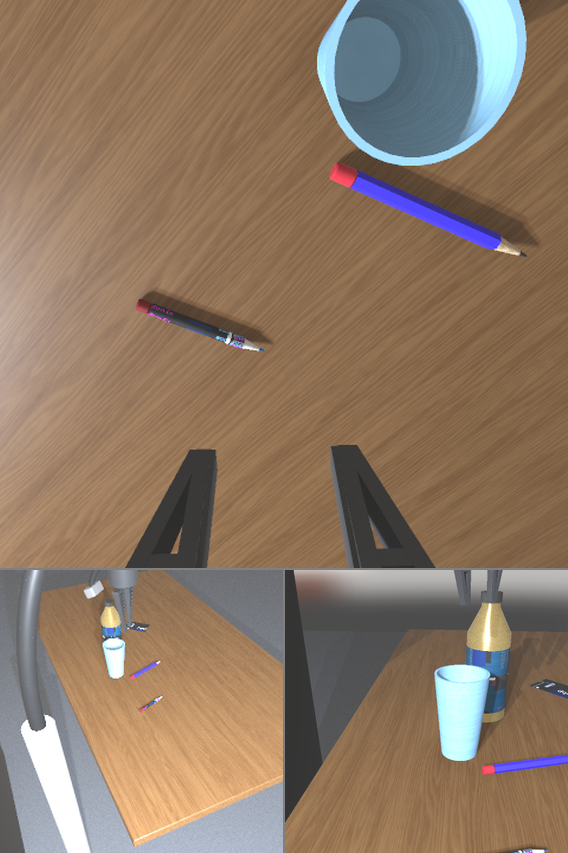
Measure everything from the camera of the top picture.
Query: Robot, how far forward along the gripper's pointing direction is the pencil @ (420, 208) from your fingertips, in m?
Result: 0.196 m
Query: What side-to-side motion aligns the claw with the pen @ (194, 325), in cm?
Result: Left 4.5 cm
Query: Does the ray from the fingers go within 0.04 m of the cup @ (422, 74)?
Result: No
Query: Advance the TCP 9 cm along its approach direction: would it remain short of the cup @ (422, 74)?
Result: Yes
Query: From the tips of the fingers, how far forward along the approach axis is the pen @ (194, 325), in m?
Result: 0.199 m
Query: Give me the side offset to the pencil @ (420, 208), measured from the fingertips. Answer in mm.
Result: Right 90 mm
